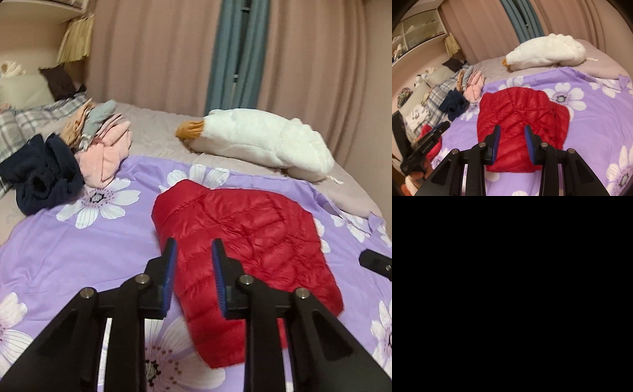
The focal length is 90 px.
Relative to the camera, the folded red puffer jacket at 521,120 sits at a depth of 0.243 metres.
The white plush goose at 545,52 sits 0.445 metres from the camera.
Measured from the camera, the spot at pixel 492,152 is 0.074 metres away.
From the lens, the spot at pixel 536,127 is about 0.224 metres away.
